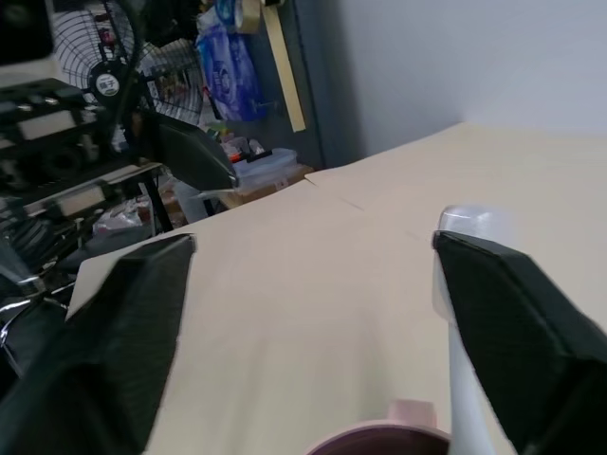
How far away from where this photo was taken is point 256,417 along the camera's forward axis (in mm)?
250

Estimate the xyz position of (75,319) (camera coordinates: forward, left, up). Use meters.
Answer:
(0.065, 0.039, -0.016)

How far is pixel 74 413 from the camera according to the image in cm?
6.0

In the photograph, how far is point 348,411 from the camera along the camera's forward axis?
9.39 inches

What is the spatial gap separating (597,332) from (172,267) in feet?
0.27

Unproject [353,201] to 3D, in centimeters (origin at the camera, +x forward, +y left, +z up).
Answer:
(56.7, -8.3, 3.9)

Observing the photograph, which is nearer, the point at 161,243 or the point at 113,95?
the point at 161,243

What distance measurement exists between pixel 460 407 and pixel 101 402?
116mm

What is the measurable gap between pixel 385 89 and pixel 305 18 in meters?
0.27

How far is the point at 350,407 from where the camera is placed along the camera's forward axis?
242mm

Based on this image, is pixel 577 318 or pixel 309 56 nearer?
pixel 577 318

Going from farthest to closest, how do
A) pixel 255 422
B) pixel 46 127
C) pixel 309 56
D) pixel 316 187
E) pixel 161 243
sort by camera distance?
pixel 309 56
pixel 316 187
pixel 255 422
pixel 46 127
pixel 161 243

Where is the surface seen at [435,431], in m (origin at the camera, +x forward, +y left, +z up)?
(0.140, -0.052, -0.077)

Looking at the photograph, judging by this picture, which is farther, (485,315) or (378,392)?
(378,392)

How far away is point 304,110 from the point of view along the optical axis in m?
1.02

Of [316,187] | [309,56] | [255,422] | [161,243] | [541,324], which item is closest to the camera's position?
[541,324]

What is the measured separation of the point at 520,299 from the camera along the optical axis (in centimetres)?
6.6

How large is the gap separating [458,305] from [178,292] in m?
0.07

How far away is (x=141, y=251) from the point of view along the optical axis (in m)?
0.08

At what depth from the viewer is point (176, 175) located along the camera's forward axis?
0.592 feet

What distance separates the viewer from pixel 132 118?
18.1 cm

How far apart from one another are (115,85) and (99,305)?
0.485ft

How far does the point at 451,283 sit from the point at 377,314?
236 mm
